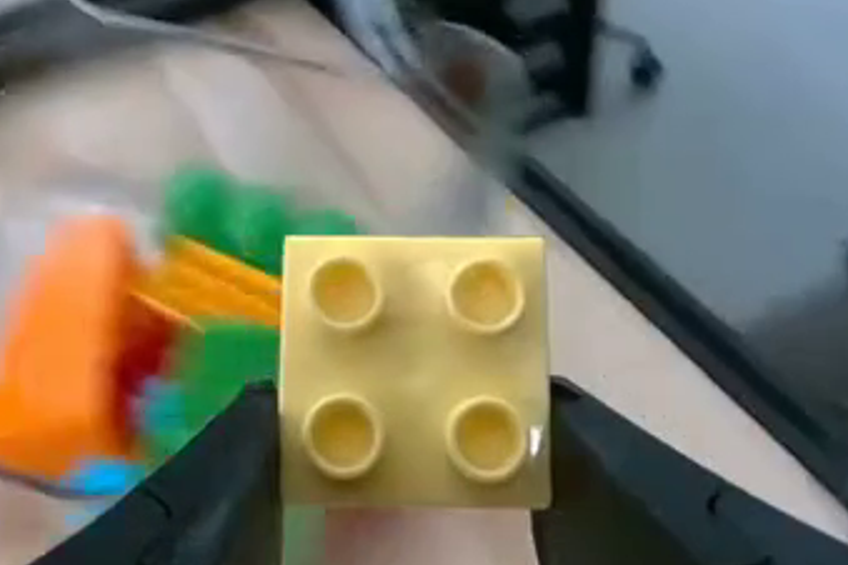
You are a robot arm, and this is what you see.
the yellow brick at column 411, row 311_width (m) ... 0.030
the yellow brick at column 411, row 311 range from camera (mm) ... 93
